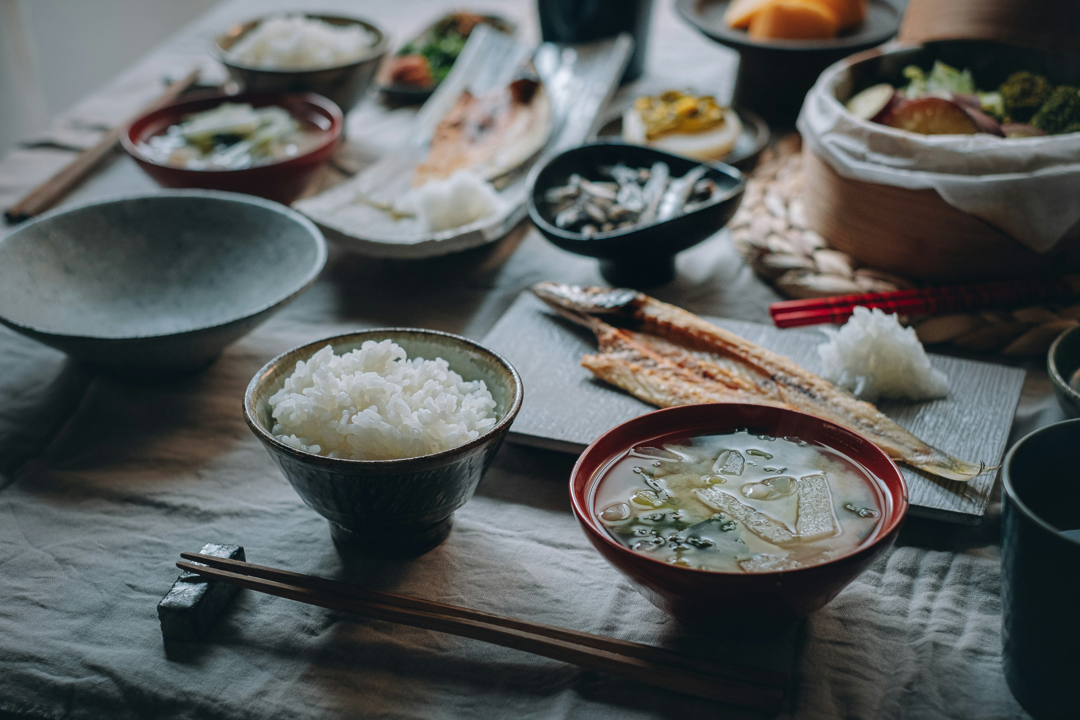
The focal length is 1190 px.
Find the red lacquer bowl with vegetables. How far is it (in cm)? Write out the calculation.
Position in the image: (735, 510)
Edge pixels: (573, 503), (901, 519)
Apparent size = √((901 − 573)² + (519 − 503)²) = 328 px
Physical size ≈ 12.0 cm
Distance = focal length × physical size ÷ apparent size = 1190 × 12.0 ÷ 328 = 43.5 cm
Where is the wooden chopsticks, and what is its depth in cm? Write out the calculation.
Position in the image: (509, 635)
Edge pixels: (180, 561), (781, 695)
Apparent size = √((781 − 180)² + (695 − 561)²) = 616 px
Physical size ≈ 22.4 cm
Distance = focal length × physical size ÷ apparent size = 1190 × 22.4 ÷ 616 = 43.3 cm
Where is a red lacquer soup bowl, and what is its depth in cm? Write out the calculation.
Position in the image: (735, 587)
Edge pixels: (573, 506), (897, 532)
Apparent size = √((897 − 573)² + (532 − 506)²) = 325 px
Physical size ≈ 11.4 cm
Distance = focal length × physical size ÷ apparent size = 1190 × 11.4 ÷ 325 = 41.7 cm
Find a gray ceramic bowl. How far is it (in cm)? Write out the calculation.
Position in the image: (389, 484)
Edge pixels: (292, 484), (521, 406)
Apparent size = √((521 − 292)² + (484 − 406)²) = 242 px
Physical size ≈ 9.3 cm
Distance = focal length × physical size ÷ apparent size = 1190 × 9.3 ÷ 242 = 45.7 cm
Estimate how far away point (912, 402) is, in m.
0.549
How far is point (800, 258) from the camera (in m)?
0.684
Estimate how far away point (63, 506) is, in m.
0.529
